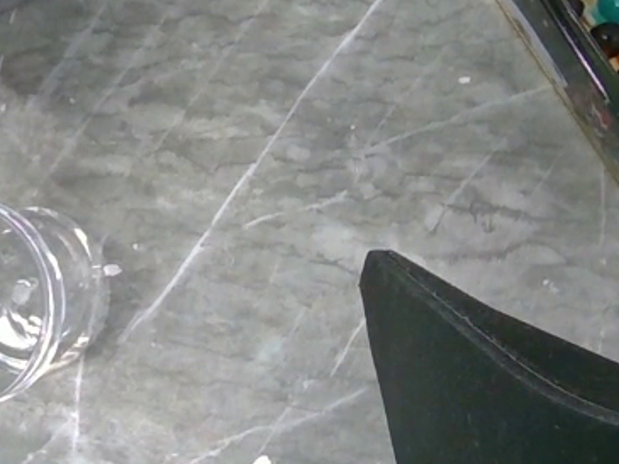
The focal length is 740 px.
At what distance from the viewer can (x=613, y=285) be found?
0.31m

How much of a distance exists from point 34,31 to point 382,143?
172 millimetres

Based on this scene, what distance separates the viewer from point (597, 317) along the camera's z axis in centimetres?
30.7

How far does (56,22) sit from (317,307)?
0.18 m

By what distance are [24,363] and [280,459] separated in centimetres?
12.3

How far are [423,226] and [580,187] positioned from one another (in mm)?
61

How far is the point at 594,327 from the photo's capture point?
1.007 feet

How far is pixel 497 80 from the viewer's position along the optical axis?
1.022 ft

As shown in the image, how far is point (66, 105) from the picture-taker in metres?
0.33

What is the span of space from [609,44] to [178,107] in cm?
17.3

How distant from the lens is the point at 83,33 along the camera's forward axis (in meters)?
0.33

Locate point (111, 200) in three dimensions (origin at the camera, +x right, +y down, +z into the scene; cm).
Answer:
(-9.1, -1.4, 32.7)

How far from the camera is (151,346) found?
325mm

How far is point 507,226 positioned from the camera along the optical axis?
310mm

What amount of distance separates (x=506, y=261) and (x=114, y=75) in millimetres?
186

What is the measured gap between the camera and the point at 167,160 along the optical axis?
0.33 metres

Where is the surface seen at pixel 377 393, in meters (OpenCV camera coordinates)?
(0.026, 0.065, 0.315)

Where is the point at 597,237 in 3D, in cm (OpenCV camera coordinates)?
(10.8, 0.1, 30.7)
